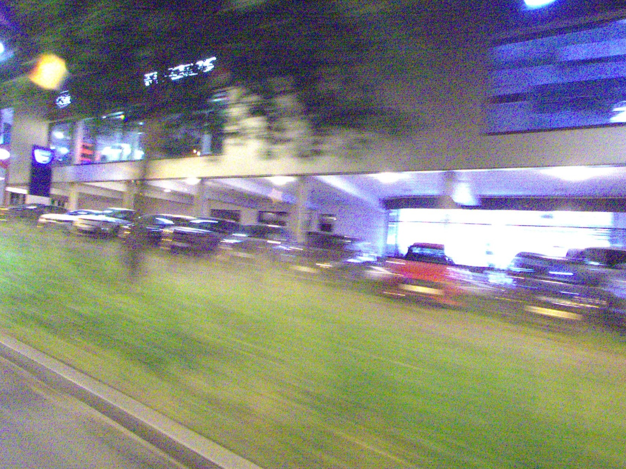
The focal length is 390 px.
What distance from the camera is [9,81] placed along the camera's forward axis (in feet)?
20.4

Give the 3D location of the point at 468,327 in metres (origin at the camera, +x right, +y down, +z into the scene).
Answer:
(2.94, 1.68, 7.14)

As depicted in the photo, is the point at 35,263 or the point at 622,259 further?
the point at 622,259

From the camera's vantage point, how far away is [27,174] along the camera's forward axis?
28.2 metres

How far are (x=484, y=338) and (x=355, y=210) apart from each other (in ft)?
75.8

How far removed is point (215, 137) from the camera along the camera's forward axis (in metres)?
8.10

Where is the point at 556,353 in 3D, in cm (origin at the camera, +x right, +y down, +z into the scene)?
(381, 178, 587)

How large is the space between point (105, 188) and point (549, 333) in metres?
28.1

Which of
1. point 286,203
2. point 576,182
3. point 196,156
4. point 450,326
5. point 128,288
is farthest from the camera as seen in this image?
point 286,203

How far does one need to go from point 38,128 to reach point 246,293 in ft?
101

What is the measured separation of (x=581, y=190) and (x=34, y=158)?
2954 cm

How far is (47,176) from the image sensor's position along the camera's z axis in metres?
24.6

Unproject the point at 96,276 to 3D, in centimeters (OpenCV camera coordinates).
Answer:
(-342, 64, 620)

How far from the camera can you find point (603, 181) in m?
14.5

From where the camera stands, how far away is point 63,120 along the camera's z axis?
6685 millimetres

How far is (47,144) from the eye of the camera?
88.7 feet

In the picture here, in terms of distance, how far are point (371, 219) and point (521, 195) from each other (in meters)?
11.4

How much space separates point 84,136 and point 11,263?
110 inches

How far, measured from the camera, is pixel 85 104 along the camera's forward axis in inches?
317

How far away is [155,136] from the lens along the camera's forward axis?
17.9 feet

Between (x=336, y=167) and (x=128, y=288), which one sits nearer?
(x=128, y=288)

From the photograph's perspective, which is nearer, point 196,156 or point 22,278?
point 22,278

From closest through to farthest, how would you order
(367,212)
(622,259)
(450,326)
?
1. (450,326)
2. (622,259)
3. (367,212)
